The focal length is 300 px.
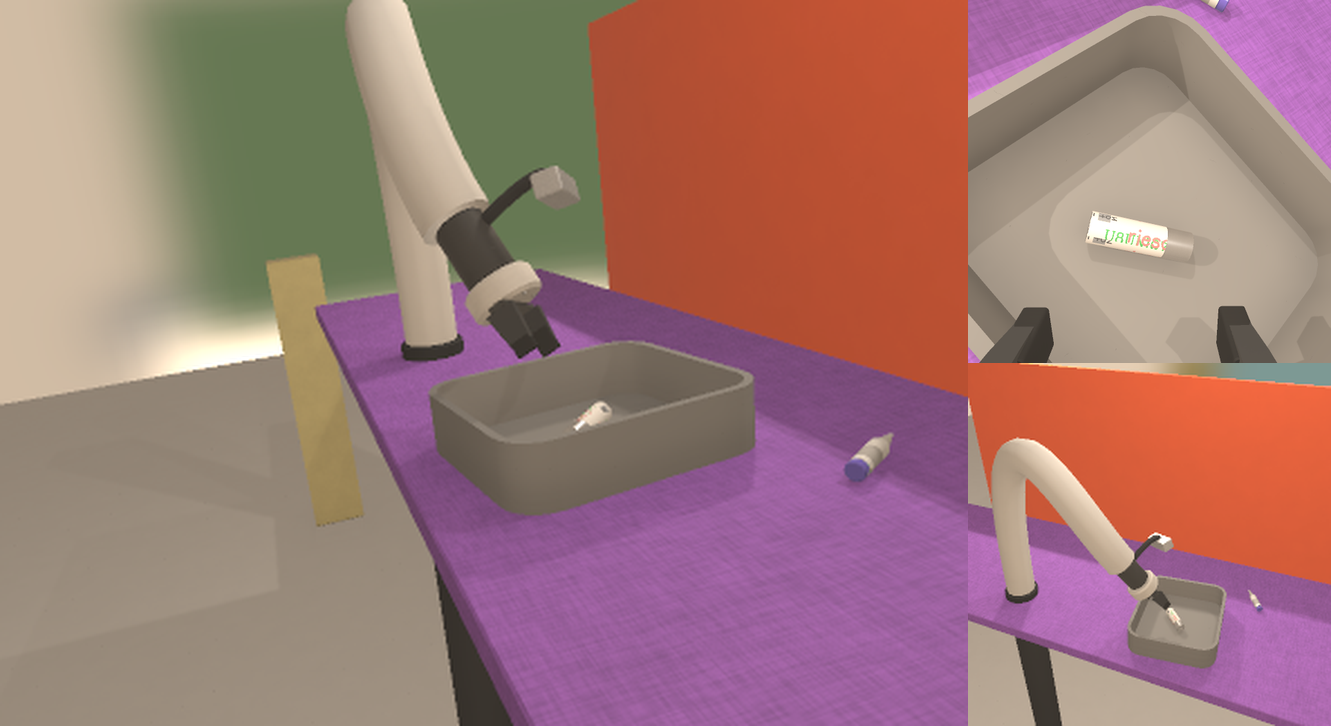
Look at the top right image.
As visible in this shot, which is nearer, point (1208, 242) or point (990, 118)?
point (990, 118)

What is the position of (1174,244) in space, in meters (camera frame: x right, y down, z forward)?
(0.016, 0.041, 0.197)

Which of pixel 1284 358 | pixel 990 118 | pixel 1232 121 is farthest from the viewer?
pixel 1232 121

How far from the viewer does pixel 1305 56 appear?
0.304 metres

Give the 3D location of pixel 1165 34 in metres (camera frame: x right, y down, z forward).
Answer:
(0.011, -0.104, 0.215)

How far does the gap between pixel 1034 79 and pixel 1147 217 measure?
115mm

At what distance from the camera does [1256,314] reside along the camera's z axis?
0.219 m

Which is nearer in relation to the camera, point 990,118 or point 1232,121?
point 990,118

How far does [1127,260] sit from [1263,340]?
11.5cm

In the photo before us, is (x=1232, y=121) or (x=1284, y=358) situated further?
(x=1232, y=121)

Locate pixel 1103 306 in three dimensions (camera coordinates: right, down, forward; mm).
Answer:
(-30, 81, 196)

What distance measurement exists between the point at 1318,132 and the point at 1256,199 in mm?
102

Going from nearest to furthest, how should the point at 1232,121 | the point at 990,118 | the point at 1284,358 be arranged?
the point at 990,118 → the point at 1284,358 → the point at 1232,121

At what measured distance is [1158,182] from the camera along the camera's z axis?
0.748ft

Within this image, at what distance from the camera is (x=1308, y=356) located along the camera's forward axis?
0.182 m

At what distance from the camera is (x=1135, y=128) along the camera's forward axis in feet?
0.770

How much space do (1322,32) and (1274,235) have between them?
9.15 inches

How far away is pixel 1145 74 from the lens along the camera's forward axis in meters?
0.250

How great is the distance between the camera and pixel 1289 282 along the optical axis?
0.232m

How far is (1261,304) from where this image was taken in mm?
222

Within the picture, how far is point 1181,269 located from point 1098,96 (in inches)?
5.70

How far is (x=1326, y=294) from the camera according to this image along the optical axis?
215 millimetres

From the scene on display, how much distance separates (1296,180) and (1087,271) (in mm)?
162
